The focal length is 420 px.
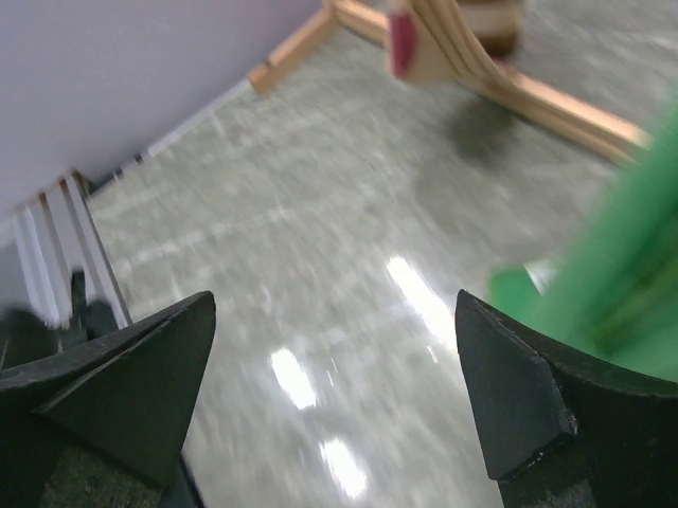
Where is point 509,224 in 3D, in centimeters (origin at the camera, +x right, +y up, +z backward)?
(13.3, 2.2, -34.0)

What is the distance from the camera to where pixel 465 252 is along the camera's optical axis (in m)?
0.340

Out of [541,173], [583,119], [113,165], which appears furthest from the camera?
[113,165]

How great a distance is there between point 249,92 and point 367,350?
340mm

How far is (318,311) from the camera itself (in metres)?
0.352

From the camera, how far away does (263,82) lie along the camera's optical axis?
47.4cm

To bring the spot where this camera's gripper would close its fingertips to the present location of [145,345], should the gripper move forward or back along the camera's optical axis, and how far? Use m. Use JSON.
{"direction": "back", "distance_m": 0.050}

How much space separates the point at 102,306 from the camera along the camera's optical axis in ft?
1.329

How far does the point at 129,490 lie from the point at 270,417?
0.802ft

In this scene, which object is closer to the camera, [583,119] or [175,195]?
[583,119]

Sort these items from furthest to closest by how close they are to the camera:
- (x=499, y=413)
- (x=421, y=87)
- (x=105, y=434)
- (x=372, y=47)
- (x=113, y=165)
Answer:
1. (x=113, y=165)
2. (x=372, y=47)
3. (x=421, y=87)
4. (x=499, y=413)
5. (x=105, y=434)

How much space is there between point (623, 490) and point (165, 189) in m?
0.478

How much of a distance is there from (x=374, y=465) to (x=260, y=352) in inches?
5.01

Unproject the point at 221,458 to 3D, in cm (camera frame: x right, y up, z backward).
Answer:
(-9.7, -16.1, -32.1)

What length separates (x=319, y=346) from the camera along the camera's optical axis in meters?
0.339

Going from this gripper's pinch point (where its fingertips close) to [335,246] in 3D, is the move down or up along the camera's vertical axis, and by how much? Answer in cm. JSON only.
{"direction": "up", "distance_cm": 2.4}

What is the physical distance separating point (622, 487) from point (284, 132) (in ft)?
1.427

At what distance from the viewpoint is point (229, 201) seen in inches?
16.89

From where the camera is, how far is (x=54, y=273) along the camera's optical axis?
44.6cm

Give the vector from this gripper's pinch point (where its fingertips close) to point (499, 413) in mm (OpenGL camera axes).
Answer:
(44, -22, 45)

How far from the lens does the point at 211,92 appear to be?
0.526 meters

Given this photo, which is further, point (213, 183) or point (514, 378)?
point (213, 183)

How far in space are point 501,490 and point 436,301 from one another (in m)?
0.229

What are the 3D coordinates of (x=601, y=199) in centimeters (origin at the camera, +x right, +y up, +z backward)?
(20.3, 4.2, -33.0)

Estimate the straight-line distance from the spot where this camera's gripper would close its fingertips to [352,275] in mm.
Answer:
209

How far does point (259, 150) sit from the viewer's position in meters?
0.448

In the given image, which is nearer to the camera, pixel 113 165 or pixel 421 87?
pixel 421 87
